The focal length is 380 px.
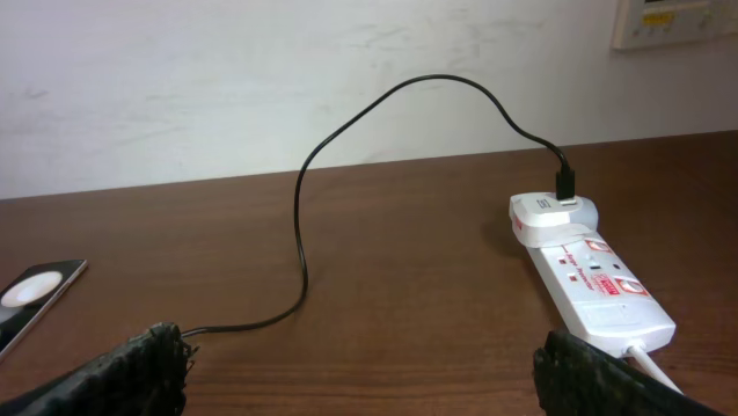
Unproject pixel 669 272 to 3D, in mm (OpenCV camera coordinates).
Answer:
(272, 59, 340)

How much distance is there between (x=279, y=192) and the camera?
57.2cm

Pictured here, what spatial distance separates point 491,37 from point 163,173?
57.4 centimetres

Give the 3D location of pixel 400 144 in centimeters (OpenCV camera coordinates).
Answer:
(5.1, -10.5, 61.9)

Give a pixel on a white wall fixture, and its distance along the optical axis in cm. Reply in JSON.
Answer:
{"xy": [677, 21], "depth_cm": 51.5}

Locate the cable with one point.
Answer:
(297, 231)

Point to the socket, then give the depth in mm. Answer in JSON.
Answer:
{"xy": [587, 272], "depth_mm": 317}

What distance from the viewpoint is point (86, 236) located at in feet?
1.698

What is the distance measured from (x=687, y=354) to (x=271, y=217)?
44.2cm

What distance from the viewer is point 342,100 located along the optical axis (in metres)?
0.584

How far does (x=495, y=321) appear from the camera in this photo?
315mm

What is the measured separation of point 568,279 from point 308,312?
227 millimetres

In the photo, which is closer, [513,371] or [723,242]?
[513,371]

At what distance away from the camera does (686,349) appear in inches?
10.75

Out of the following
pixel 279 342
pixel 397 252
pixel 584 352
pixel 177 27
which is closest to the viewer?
pixel 584 352

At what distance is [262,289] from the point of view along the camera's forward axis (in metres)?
0.383

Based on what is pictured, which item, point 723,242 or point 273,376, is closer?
point 273,376

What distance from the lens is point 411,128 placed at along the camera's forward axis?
1.987 ft

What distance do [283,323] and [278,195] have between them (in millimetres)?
264

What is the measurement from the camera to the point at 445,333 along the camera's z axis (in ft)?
1.018
